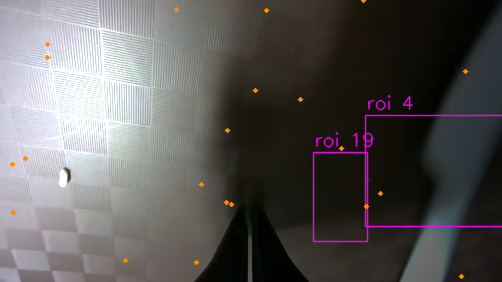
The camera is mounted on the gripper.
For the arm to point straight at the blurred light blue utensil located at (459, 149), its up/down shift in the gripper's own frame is 3.3 centimetres up.
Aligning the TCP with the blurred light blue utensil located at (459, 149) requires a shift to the right.
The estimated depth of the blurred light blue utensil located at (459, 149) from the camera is 8.4 centimetres.
